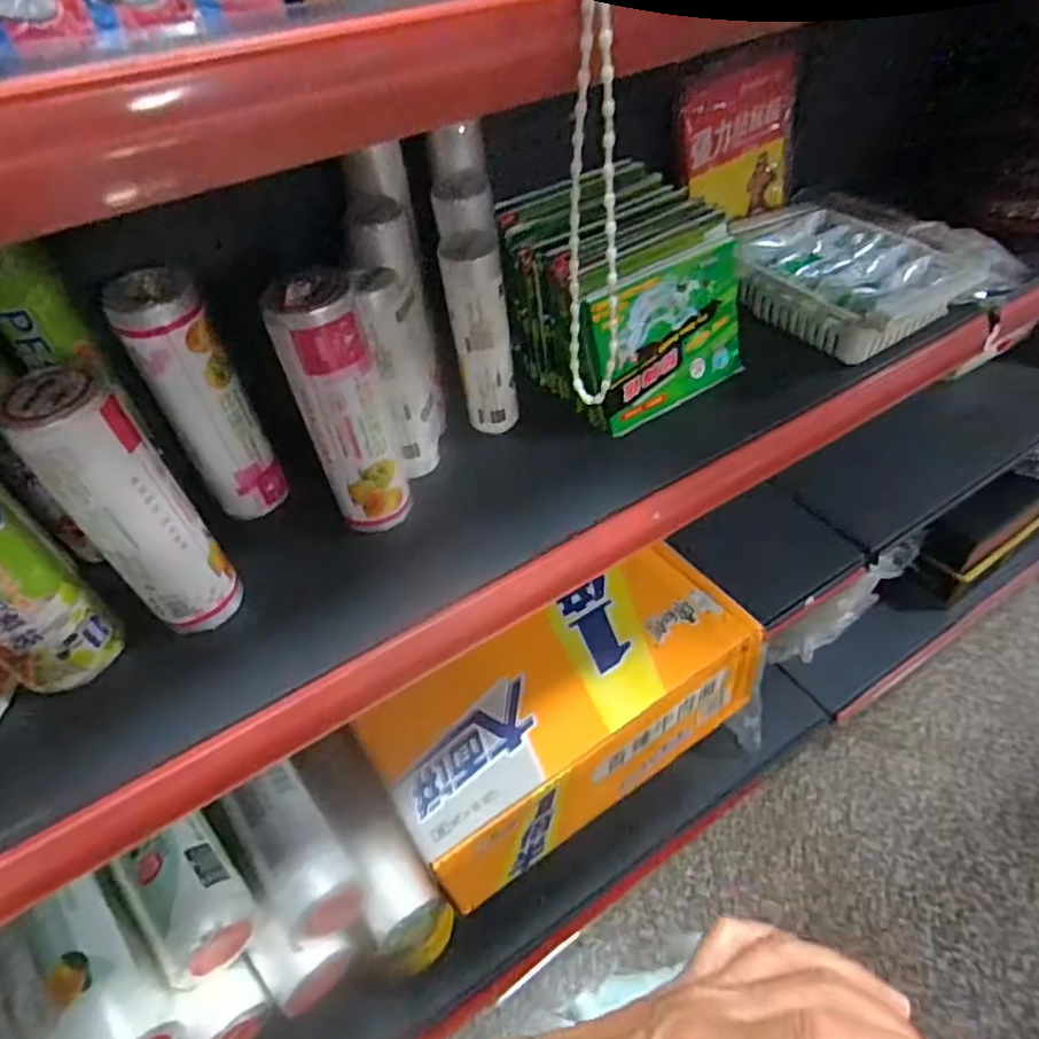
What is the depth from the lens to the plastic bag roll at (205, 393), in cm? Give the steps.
Edge pixels: (134, 270), (259, 518)
Physical size across the line of sight ~ 21.4 cm
Size in pixels = sqrt((259 - 134)**2 + (518 - 270)**2) = 278 px
Focal length ~ 690 px
Depth = focal length * physical size / size in pixels = 690 * 21.4 / 278 = 53.1 cm
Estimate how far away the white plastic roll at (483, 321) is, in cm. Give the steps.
Edge pixels: (465, 231), (494, 436)
Physical size across the line of sight ~ 17.4 cm
Size in pixels = sqrt((494 - 465)**2 + (436 - 231)**2) = 207 px
Depth = focal length * physical size / size in pixels = 690 * 17.4 / 207 = 58.0 cm
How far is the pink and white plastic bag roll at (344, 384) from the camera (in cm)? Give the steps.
Edge pixels: (295, 273), (385, 530)
Physical size across the line of sight ~ 19.8 cm
Size in pixels = sqrt((385 - 295)**2 + (530 - 273)**2) = 272 px
Depth = focal length * physical size / size in pixels = 690 * 19.8 / 272 = 50.2 cm
